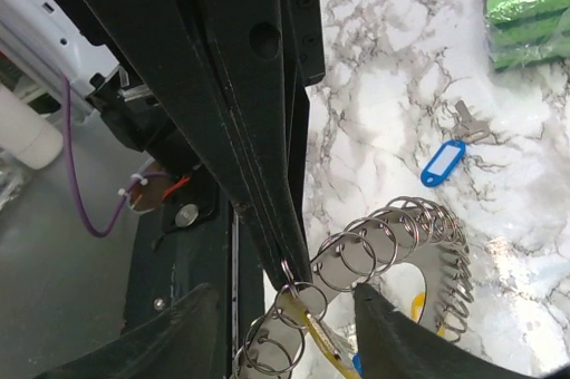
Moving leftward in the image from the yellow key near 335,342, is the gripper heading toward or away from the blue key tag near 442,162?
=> away from
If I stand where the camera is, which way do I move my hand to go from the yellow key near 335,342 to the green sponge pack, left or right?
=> right
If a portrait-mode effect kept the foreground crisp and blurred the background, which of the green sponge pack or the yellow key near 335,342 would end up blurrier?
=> the green sponge pack
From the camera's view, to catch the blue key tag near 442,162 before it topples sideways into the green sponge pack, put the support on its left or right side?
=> right
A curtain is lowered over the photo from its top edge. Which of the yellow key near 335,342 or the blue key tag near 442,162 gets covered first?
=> the blue key tag
